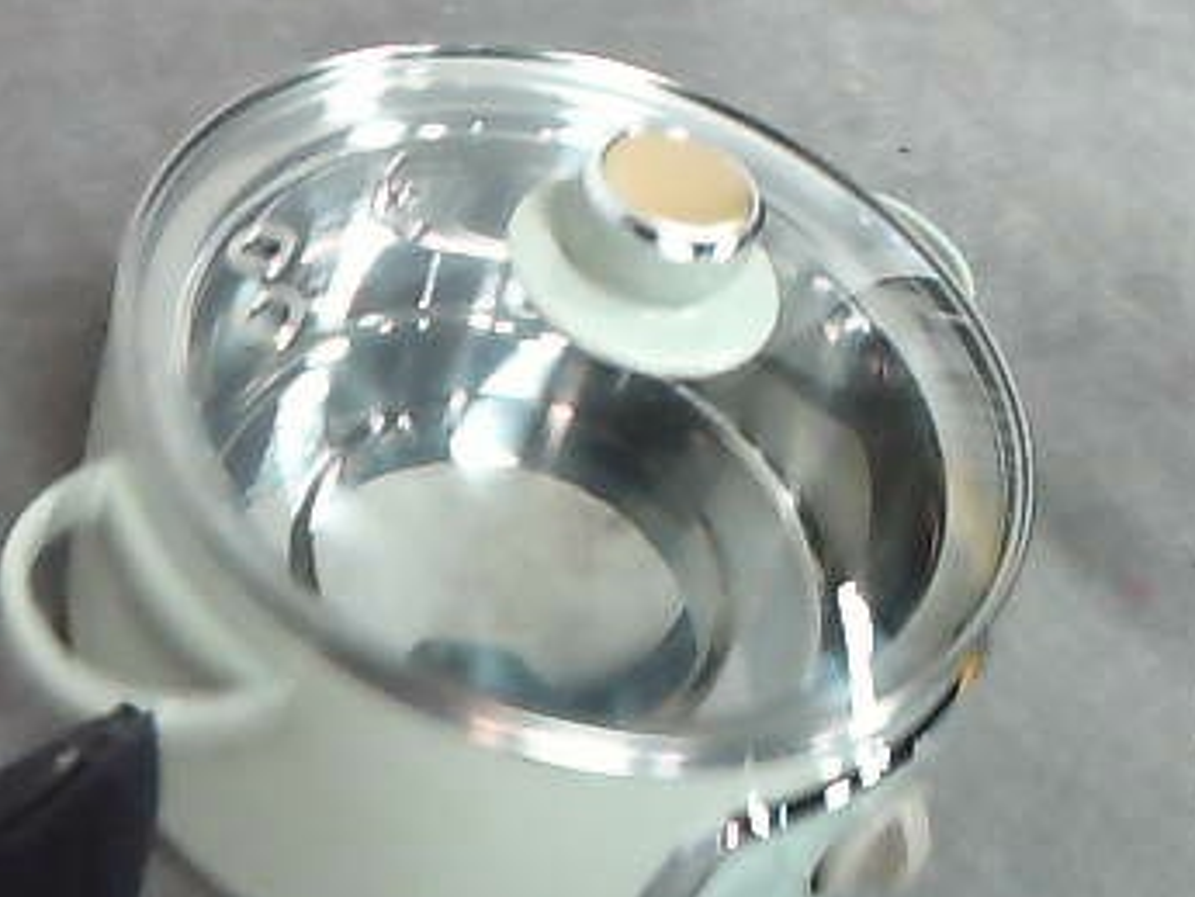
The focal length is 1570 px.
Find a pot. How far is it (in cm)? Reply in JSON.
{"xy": [542, 517], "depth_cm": 53.1}
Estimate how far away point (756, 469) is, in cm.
51.5
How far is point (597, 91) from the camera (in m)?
0.48
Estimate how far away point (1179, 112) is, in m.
0.89
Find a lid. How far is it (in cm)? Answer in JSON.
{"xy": [559, 393], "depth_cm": 51.8}
